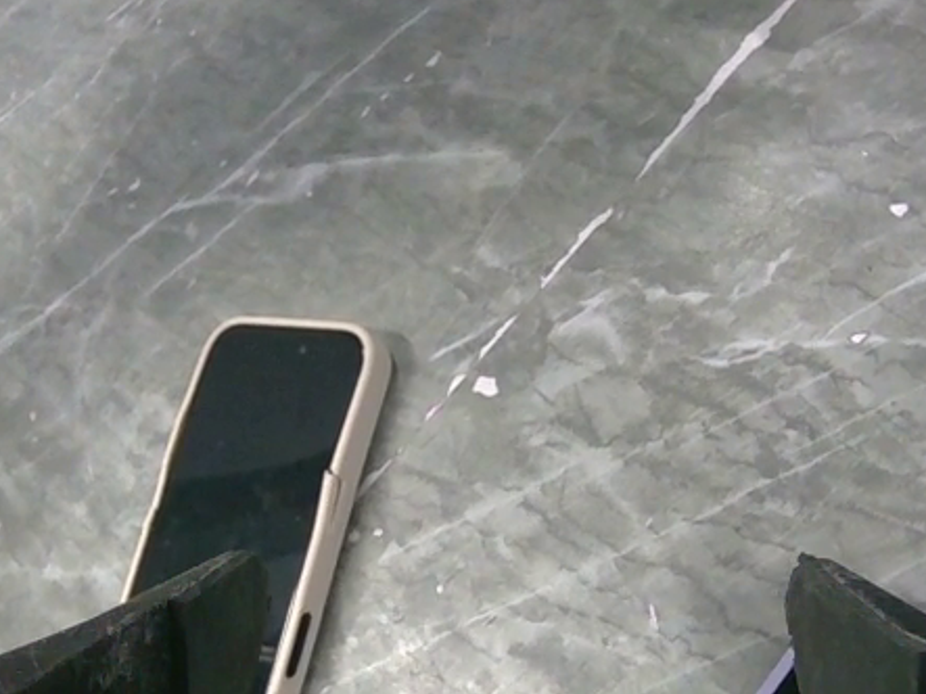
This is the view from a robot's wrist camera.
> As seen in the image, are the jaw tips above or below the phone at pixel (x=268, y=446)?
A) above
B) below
B) below
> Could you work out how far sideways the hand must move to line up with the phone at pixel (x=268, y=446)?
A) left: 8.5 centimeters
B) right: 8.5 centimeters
A) left: 8.5 centimeters
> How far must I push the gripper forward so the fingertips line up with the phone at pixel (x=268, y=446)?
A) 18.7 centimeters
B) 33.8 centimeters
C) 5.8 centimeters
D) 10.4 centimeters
D) 10.4 centimeters
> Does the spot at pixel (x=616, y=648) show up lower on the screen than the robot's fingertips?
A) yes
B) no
A) yes
